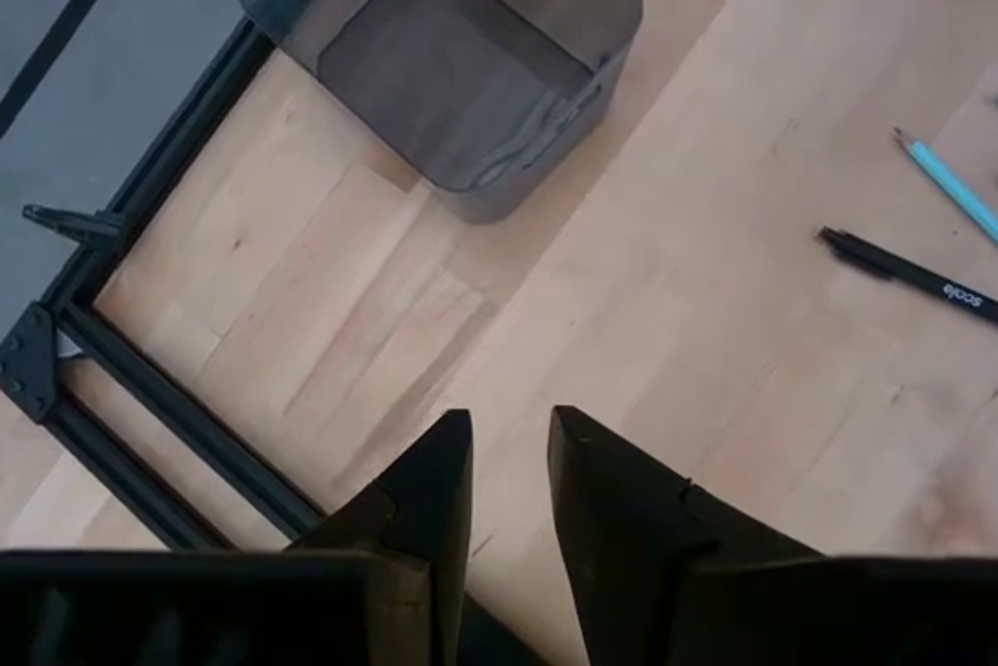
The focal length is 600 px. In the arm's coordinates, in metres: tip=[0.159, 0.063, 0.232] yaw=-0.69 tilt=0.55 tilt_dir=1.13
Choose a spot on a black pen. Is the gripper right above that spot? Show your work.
Black pen: at (854, 250)
Spot straight below the gripper: (529, 446)
Offset right in the image ≈ 0.178 m
Offset up in the image ≈ 0.104 m
Image right, in the arm's axes = (cos(yaw), sin(yaw)) = (cos(-0.69), sin(-0.69)) = (0.771, -0.637)
Image up, in the arm's axes = (-sin(yaw), cos(yaw)) = (0.637, 0.771)
Move = offset right × image right + offset up × image up = 0.178 × (0.771, -0.637) + 0.104 × (0.637, 0.771) = (0.203, -0.033) m
Target = tip + move = (0.159, 0.063) + (0.203, -0.033) = (0.362, 0.030) m
Distance to move = √(0.203² + (-0.033)²) = 0.206 m
Lined up (within 0.02 m)? 0.206 ≥ 0.02, so no
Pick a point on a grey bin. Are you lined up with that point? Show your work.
Grey bin: at (475, 80)
Spot straight below the gripper: (529, 446)
Offset right in the image ≈ -0.027 m
Offset up in the image ≈ 0.231 m
Image right, in the arm's axes = (cos(yaw), sin(yaw)) = (cos(-0.69), sin(-0.69)) = (0.771, -0.637)
Image up, in the arm's axes = (-sin(yaw), cos(yaw)) = (0.637, 0.771)
Move = offset right × image right + offset up × image up = -0.027 × (0.771, -0.637) + 0.231 × (0.637, 0.771) = (0.126, 0.195) m
Target = tip + move = (0.159, 0.063) + (0.126, 0.195) = (0.285, 0.258) m
Distance to move = √(0.126² + 0.195²) = 0.232 m
Lined up (within 0.02 m)? 0.232 ≥ 0.02, so no
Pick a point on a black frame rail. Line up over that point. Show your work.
Black frame rail: at (24, 363)
Spot straight below the gripper: (529, 446)
Offset right in the image ≈ -0.327 m
Offset up in the image ≈ 0.054 m
Image right, in the arm's axes = (cos(yaw), sin(yaw)) = (cos(-0.69), sin(-0.69)) = (0.771, -0.637)
Image up, in the arm's axes = (-sin(yaw), cos(yaw)) = (0.637, 0.771)
Move = offset right × image right + offset up × image up = -0.327 × (0.771, -0.637) + 0.054 × (0.637, 0.771) = (-0.218, 0.250) m
Target = tip + move = (0.159, 0.063) + (-0.218, 0.250) = (-0.059, 0.313) m
Distance to move = √((-0.218)² + 0.250²) = 0.332 m
Lined up before moving (within 0.02 m)? 0.332 ≥ 0.02, so no
